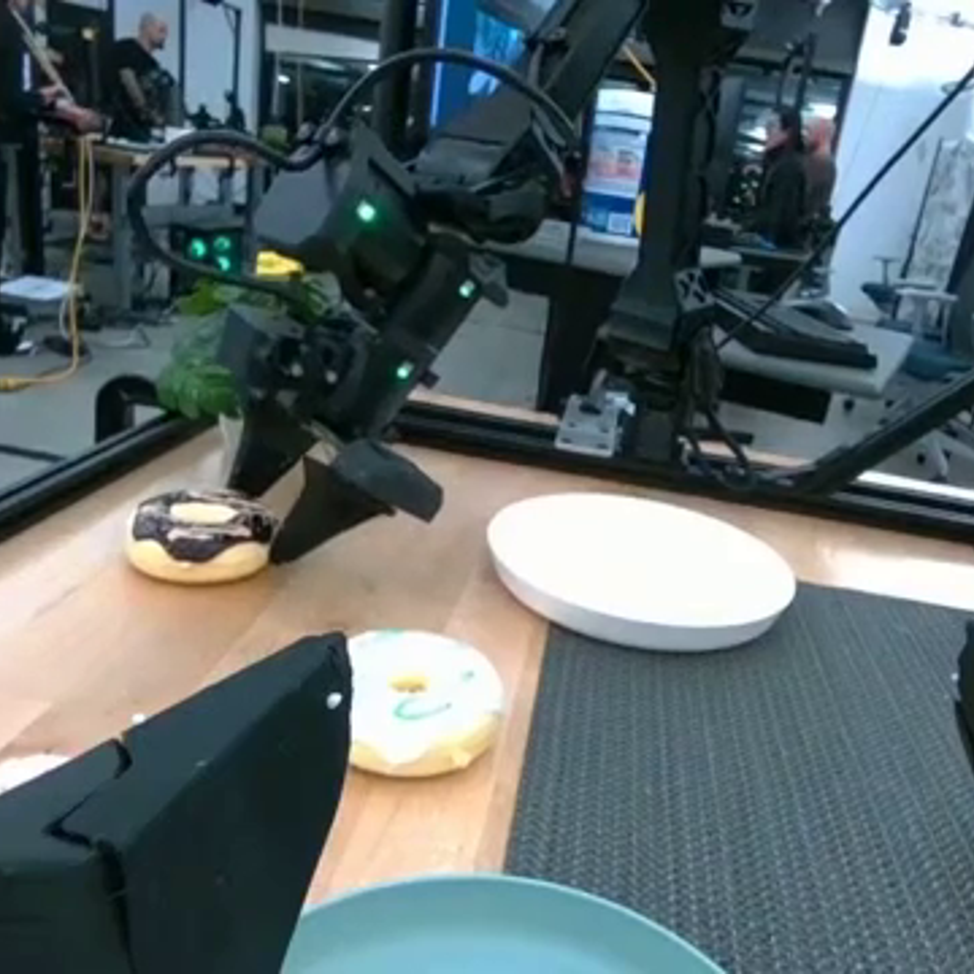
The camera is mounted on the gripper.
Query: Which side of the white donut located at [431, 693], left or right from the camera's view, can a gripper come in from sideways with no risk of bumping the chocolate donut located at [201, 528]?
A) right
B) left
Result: A
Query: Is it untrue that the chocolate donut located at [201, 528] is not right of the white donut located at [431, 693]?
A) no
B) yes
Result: A
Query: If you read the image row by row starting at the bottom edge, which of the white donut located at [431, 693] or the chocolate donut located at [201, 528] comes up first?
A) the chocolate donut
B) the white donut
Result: B
